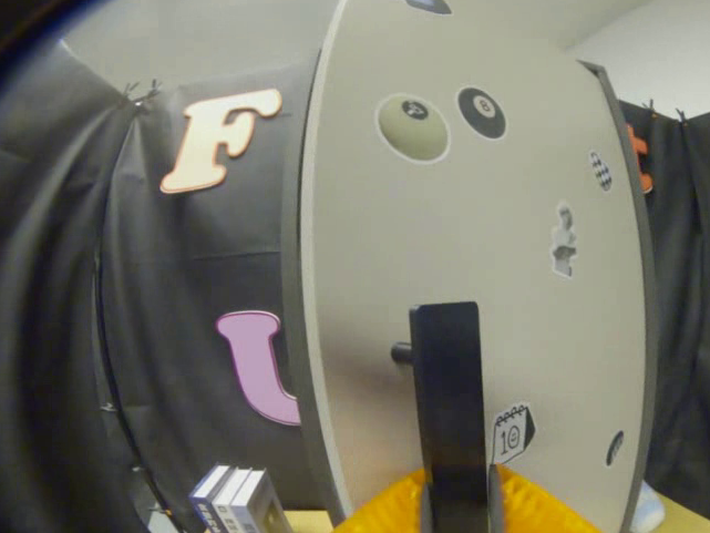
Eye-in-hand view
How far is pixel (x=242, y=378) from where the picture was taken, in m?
0.510 m.
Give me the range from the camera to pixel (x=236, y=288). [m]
0.533 m.
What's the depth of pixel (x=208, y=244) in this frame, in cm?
54.4 cm.
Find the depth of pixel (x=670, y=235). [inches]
28.7 in.
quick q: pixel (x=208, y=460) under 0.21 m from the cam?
No.
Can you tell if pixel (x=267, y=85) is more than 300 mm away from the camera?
Yes.
